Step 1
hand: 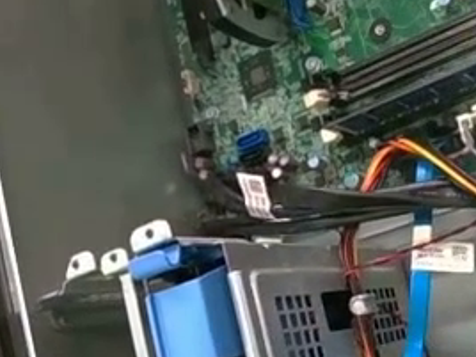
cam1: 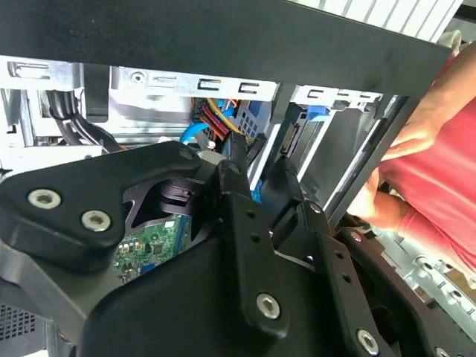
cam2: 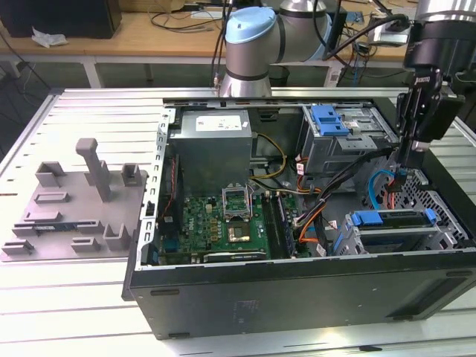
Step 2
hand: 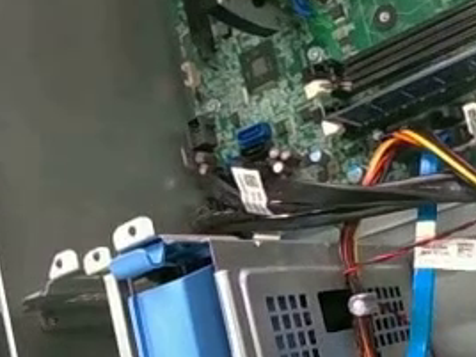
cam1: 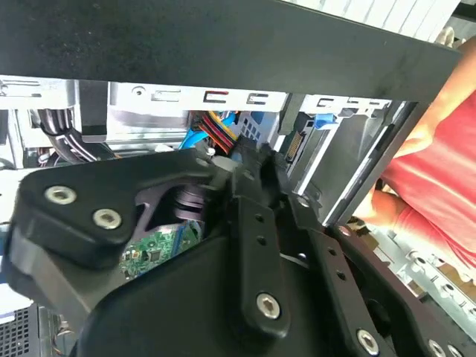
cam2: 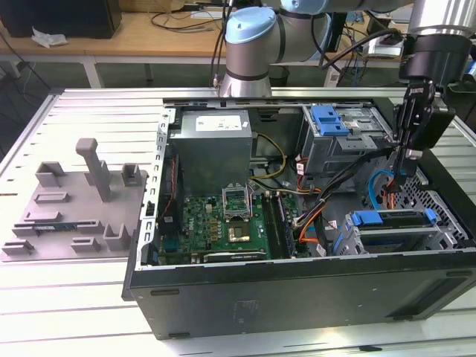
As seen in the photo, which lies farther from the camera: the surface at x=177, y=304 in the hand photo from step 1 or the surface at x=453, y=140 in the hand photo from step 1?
The surface at x=453, y=140 in the hand photo from step 1.
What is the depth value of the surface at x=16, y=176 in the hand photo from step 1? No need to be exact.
Approximately 27 cm.
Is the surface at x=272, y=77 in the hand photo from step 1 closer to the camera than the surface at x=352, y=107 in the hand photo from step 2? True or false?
False.
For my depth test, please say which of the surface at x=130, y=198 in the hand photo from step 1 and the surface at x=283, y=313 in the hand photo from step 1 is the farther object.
The surface at x=130, y=198 in the hand photo from step 1.
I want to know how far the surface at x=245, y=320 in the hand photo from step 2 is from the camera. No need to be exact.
Approximately 21 cm.
